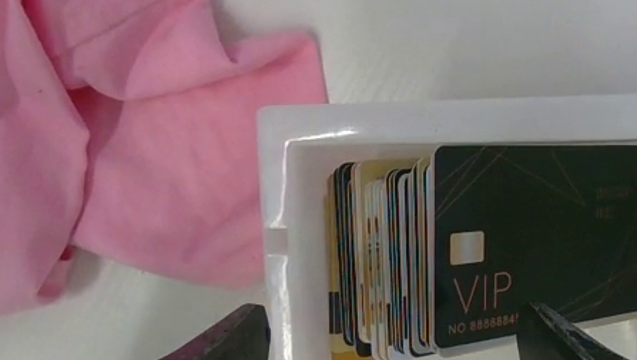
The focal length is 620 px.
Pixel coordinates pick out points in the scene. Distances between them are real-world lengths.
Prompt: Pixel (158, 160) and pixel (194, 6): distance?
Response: Estimated: 6.3 cm.

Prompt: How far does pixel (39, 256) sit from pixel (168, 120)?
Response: It comes to 7.7 cm.

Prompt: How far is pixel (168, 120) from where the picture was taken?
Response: About 26.1 cm from the camera.

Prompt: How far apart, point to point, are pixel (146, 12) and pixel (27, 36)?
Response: They're about 4.0 cm apart.

